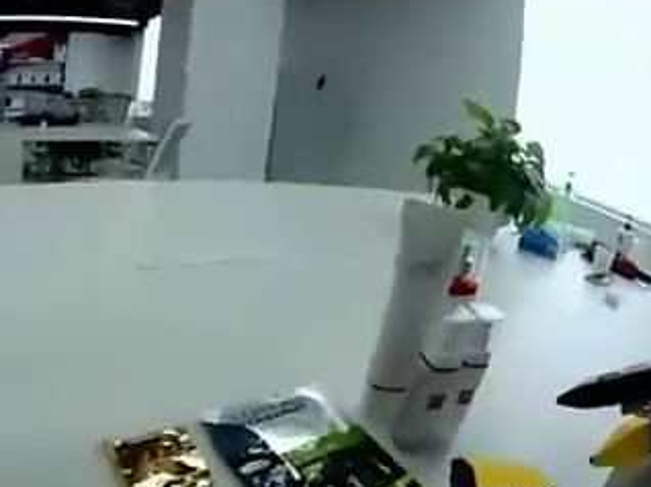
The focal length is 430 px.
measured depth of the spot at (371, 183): 3310 millimetres
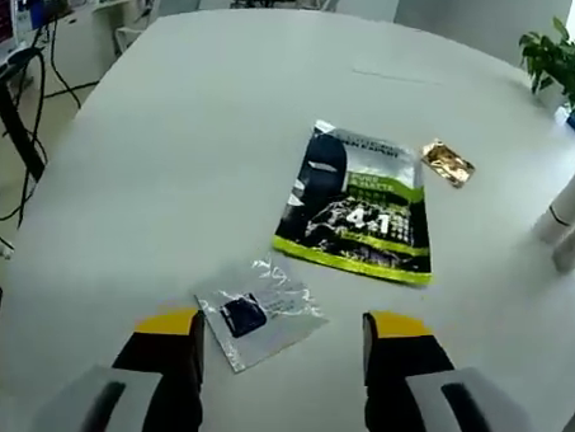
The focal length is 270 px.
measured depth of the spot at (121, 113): 275 millimetres
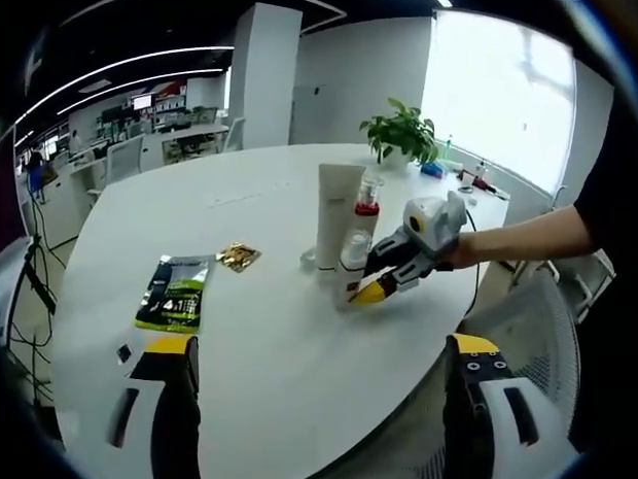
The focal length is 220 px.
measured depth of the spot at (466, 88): 1502 millimetres
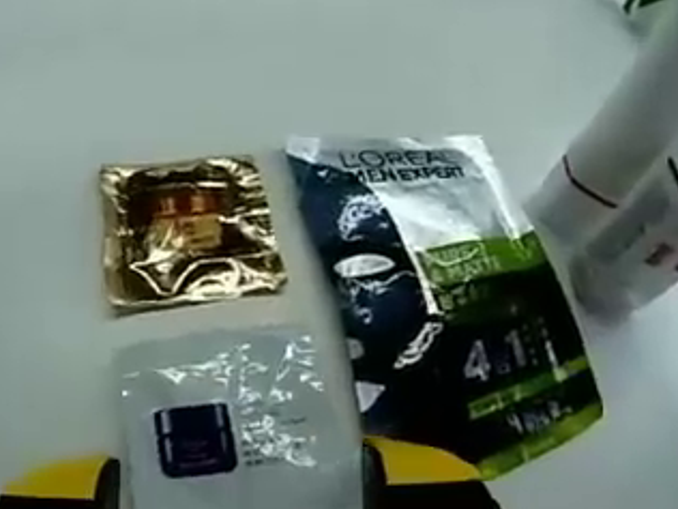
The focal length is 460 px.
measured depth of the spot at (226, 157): 185 millimetres
